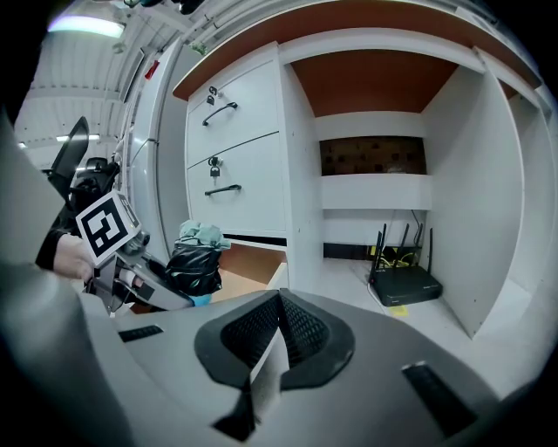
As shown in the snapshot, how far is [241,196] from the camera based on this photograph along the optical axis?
252 mm

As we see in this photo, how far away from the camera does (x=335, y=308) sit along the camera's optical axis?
73 mm

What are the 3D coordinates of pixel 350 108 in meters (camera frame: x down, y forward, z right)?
(-0.484, 0.411, 0.296)

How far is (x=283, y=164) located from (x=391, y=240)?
669mm

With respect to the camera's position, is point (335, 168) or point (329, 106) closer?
point (329, 106)

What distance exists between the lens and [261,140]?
8.36 inches

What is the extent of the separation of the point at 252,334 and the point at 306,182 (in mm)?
304

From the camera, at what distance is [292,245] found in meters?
0.228

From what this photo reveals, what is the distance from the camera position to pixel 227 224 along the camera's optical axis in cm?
28.4

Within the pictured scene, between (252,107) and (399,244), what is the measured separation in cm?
79.9

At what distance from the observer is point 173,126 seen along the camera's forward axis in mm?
462

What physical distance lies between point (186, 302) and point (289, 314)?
0.148m

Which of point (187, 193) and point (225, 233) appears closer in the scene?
point (225, 233)

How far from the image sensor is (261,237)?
26.2cm

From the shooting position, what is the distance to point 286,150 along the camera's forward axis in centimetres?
19.8

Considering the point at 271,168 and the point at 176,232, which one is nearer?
the point at 271,168

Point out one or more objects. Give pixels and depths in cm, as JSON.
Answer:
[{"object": "umbrella", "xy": [196, 261], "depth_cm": 15.4}]

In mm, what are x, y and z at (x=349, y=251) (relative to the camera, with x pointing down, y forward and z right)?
(149, 637, 364)
